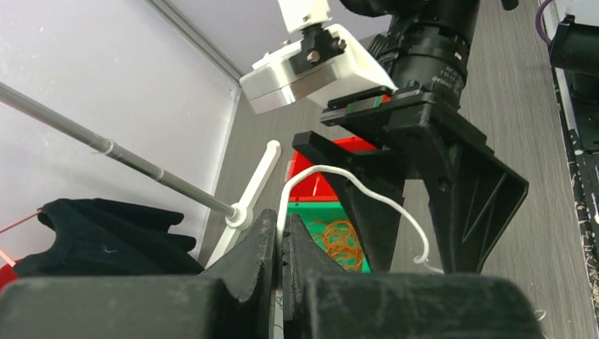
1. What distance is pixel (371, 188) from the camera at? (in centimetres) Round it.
The camera is 26 centimetres from pixel (371, 188).
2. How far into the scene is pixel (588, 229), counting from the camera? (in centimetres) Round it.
Around 47 centimetres.
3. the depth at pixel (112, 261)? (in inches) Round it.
It's about 19 inches away.
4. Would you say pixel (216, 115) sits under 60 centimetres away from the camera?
No.
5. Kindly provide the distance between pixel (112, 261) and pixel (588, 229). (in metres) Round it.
0.62 metres or so.
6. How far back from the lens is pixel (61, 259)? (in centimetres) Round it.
39 centimetres.
